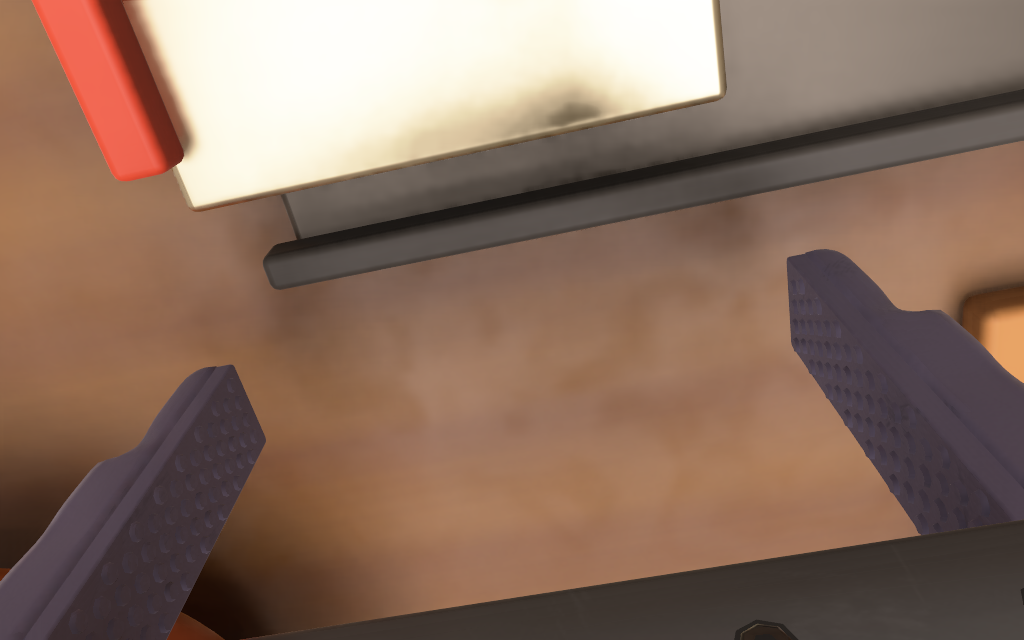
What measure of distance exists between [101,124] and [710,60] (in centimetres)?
10.1

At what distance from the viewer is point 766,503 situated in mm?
205

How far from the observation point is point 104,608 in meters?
0.103

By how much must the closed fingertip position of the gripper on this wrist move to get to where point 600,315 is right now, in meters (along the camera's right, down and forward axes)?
(0.022, -0.008, 0.027)

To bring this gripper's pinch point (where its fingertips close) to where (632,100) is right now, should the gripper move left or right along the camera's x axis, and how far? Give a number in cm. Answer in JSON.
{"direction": "right", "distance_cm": 2.1}

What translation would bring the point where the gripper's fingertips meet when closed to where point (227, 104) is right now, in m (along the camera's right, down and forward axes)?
(-0.049, -0.044, -0.023)

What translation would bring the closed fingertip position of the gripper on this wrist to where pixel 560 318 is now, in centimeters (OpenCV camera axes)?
(1.2, -0.7, 2.7)

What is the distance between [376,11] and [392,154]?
0.078ft

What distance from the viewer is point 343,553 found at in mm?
213

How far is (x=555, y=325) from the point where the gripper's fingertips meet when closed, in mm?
30

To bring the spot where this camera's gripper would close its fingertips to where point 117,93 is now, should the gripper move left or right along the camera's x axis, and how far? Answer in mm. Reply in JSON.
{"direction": "left", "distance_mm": 62}

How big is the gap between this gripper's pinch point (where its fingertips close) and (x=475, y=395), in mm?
40

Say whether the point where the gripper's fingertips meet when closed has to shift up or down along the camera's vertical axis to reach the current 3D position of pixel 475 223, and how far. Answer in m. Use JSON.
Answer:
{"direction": "up", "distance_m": 0.026}

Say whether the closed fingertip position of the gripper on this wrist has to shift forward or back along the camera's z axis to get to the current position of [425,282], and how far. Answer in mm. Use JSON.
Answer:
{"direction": "forward", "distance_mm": 23}

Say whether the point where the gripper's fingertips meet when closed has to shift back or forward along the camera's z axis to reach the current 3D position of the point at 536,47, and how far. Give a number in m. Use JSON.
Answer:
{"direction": "back", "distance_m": 0.027}

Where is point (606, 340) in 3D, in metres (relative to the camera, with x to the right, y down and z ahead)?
(0.023, 0.005, 0.182)

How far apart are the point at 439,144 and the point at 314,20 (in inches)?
1.12

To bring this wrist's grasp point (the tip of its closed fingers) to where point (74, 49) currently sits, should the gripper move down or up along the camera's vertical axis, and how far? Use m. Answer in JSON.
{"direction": "up", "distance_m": 0.049}

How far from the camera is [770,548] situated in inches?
8.34

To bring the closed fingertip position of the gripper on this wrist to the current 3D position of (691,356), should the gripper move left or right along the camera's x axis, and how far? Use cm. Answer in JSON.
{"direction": "right", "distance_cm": 4.4}
